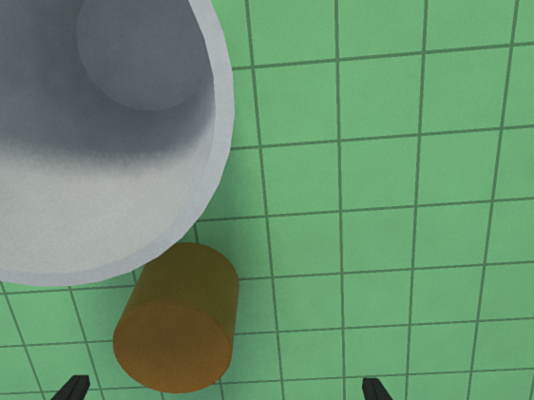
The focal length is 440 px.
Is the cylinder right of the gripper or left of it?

left

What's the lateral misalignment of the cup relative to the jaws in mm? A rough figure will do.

left: 45 millimetres

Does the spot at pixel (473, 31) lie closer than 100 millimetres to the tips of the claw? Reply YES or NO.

NO

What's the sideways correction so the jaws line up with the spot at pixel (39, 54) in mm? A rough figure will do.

left: 53 millimetres

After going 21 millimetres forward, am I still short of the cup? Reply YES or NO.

YES

